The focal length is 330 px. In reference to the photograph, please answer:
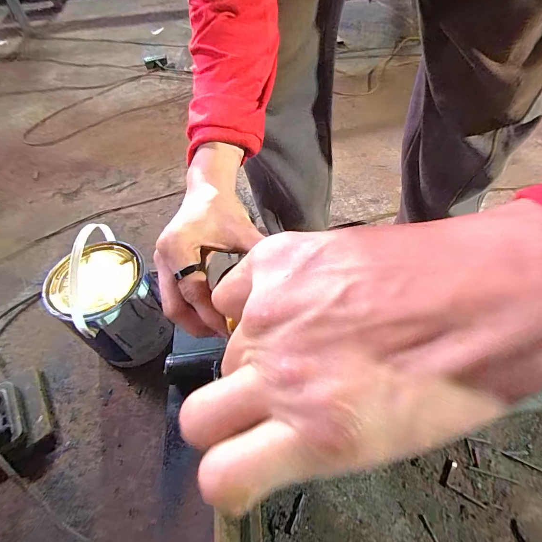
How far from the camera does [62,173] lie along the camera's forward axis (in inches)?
42.42

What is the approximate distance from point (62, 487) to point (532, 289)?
711 mm

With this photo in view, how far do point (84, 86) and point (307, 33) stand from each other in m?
1.517

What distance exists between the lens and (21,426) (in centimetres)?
58.3

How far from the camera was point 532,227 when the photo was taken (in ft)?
0.285

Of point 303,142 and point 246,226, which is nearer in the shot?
point 246,226

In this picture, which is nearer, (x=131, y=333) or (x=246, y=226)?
(x=246, y=226)

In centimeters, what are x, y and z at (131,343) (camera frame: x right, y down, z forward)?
(-25.4, 13.0, 60.6)

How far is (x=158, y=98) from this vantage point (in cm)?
138.2

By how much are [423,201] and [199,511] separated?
61.2 cm

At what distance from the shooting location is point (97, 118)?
4.276 feet

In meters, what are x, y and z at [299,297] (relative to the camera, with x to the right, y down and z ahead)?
(0.009, 0.008, 0.100)

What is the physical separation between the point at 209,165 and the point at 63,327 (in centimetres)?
62.7

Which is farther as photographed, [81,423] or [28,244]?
[28,244]

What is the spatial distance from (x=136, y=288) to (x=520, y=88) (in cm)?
61.4

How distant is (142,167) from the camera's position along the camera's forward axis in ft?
3.561

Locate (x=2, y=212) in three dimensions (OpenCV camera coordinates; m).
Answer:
(-0.773, -0.171, 0.942)

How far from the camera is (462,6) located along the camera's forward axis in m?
0.351

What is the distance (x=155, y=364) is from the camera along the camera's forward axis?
68.3 centimetres

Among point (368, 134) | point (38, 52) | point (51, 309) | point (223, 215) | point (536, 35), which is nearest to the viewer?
point (223, 215)

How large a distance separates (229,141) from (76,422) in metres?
0.599

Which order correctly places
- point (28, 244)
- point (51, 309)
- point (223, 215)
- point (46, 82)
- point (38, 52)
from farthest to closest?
point (38, 52) → point (46, 82) → point (28, 244) → point (51, 309) → point (223, 215)

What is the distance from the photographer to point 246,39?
0.302 metres
